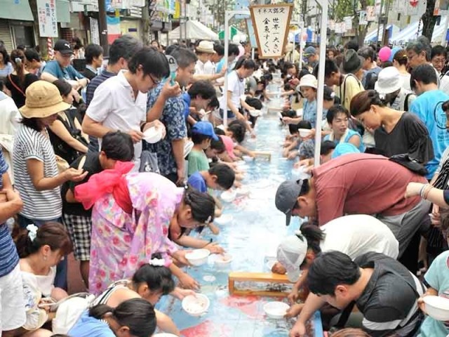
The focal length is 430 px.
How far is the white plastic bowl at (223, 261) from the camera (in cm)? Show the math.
Edges: (215, 260), (232, 259)
Physical span ≈ 12.5 cm
Apparent span = √((232 − 215)² + (260 − 259)²) = 17 px
Depth = focal length × physical span ÷ apparent span = 430 × 12.5 ÷ 17 = 316.2 cm
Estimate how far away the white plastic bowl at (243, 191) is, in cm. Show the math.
Edges: (235, 191), (249, 191)
Physical span ≈ 15.6 cm
Apparent span = 249 − 235 = 14 px
Depth = focal length × physical span ÷ apparent span = 430 × 15.6 ÷ 14 = 479.1 cm
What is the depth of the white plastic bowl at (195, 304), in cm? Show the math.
Edges: (181, 304), (210, 304)
Physical span ≈ 17.0 cm
Apparent span = 210 − 181 = 29 px
Depth = focal length × physical span ÷ apparent span = 430 × 17.0 ÷ 29 = 252.1 cm
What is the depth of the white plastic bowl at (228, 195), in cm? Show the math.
Edges: (220, 195), (236, 195)
Physical span ≈ 16.8 cm
Apparent span = 236 − 220 = 16 px
Depth = focal length × physical span ÷ apparent span = 430 × 16.8 ÷ 16 = 451.5 cm
